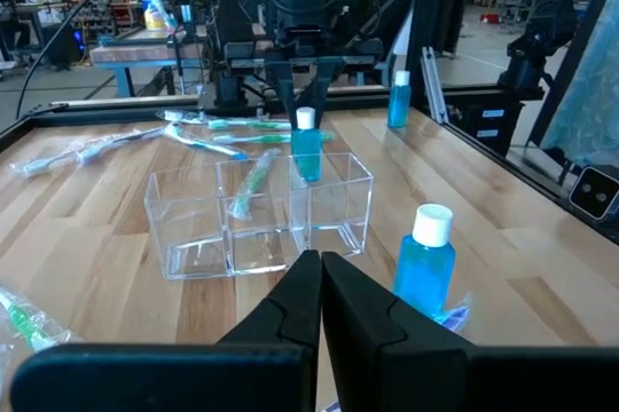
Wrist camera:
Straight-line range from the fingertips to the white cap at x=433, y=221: sixteen centimetres.
